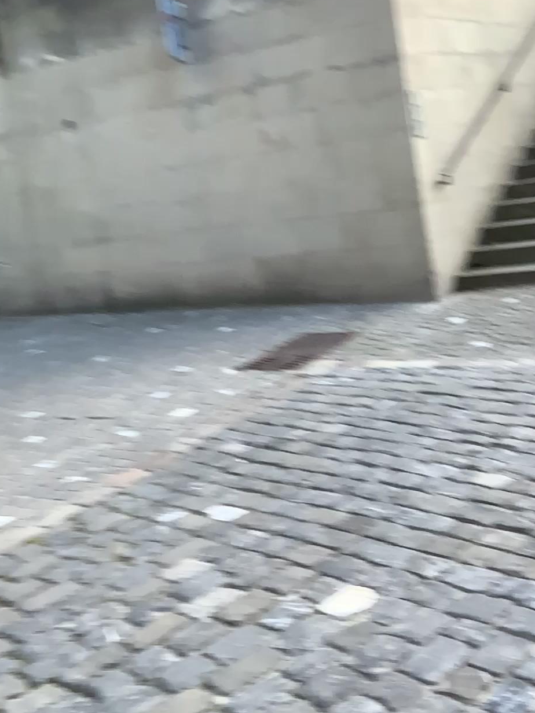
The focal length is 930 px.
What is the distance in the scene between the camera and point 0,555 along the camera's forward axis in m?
3.61

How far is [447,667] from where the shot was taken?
230 cm

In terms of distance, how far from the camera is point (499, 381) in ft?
15.3

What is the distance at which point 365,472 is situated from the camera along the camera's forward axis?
3.78 m

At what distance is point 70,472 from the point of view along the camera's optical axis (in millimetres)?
4466

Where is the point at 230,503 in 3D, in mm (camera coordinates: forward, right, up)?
(3734, -145, -584)

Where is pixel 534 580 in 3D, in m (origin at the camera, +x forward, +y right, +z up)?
(2.63, 0.76, -0.64)

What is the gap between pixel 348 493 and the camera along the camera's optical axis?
3.60m

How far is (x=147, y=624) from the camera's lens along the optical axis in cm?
282

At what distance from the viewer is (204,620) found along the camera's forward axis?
110 inches

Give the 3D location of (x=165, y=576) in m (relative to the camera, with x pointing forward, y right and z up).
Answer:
(3.14, -0.34, -0.73)

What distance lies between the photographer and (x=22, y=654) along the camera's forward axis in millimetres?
2794
